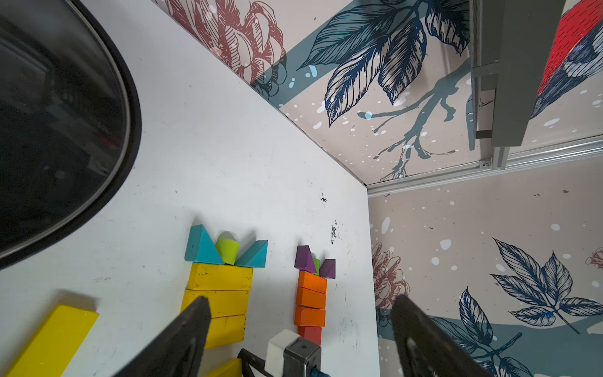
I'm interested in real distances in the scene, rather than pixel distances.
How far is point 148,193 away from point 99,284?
0.093m

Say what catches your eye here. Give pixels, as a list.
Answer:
- red block (309,334)

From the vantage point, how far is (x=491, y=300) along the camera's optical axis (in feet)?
1.908

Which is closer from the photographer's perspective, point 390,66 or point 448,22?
point 448,22

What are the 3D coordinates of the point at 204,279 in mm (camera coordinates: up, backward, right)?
(-112, -266, -120)

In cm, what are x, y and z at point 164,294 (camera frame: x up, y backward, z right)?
(-11.8, -24.3, -15.6)

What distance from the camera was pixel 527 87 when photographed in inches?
9.22

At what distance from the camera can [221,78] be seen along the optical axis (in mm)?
371

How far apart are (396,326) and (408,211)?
0.807 m

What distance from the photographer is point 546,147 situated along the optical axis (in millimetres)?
604

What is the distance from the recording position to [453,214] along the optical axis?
2.334 feet

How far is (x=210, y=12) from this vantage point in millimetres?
337

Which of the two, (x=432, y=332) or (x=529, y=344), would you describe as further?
(x=529, y=344)

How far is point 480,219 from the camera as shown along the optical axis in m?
0.661

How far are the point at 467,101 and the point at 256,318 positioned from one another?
24.24 inches

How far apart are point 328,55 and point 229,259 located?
379 mm

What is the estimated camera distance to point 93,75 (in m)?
0.143

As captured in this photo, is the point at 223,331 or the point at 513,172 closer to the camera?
the point at 223,331
